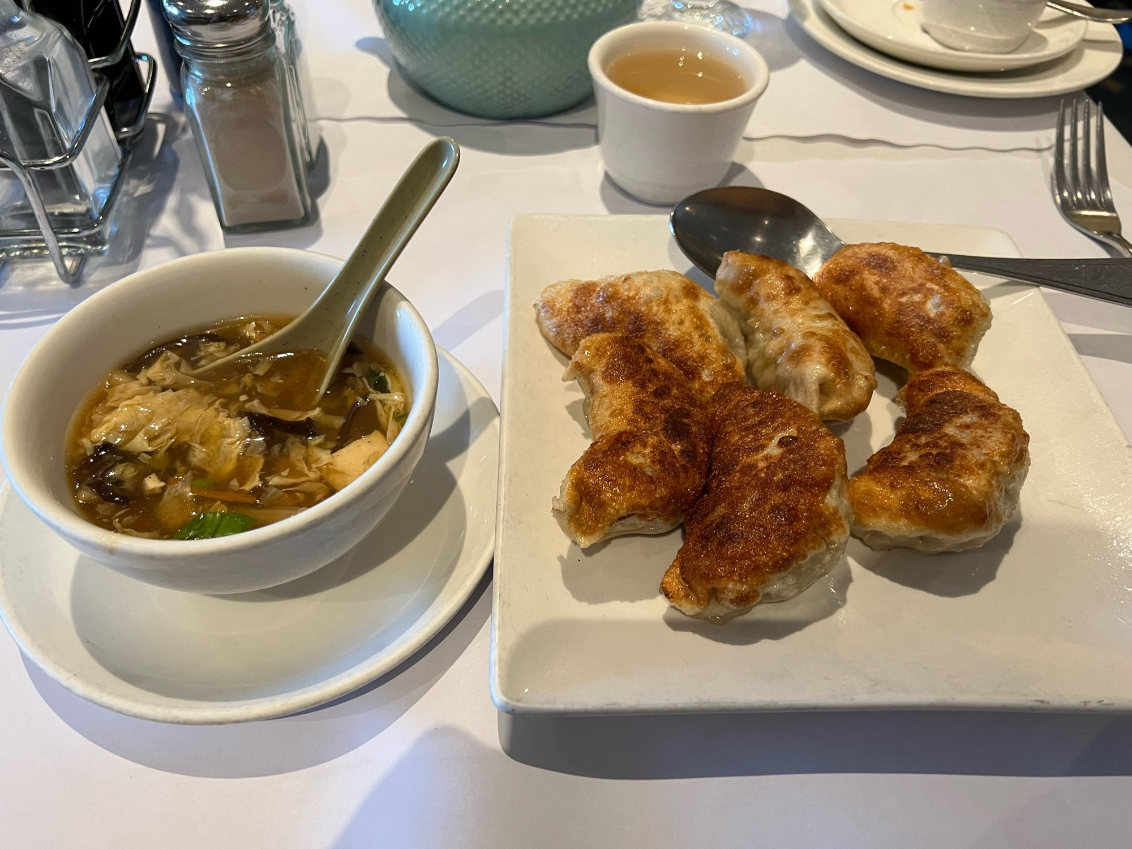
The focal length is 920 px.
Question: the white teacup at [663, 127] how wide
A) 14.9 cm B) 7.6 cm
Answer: B)

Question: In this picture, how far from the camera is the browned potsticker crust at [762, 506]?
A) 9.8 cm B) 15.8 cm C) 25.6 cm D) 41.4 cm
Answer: C)

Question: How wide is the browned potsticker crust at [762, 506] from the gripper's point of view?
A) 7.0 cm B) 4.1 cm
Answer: B)

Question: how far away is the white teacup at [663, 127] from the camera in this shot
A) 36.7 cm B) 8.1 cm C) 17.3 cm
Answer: A)

